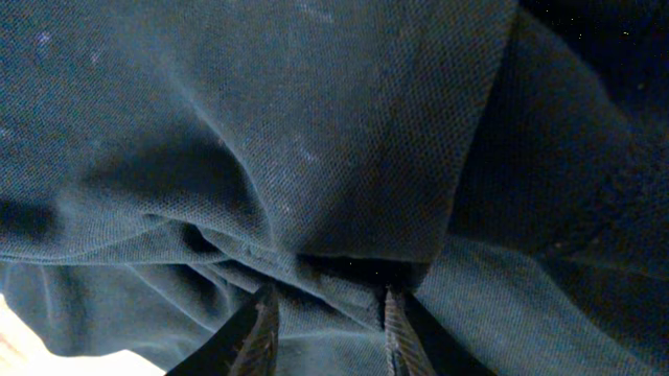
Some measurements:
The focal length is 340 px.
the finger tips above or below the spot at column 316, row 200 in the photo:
below
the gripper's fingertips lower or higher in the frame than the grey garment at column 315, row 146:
lower
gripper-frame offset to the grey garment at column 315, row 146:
left by 0.4 centimetres, then up by 4.6 centimetres, then forward by 0.5 centimetres
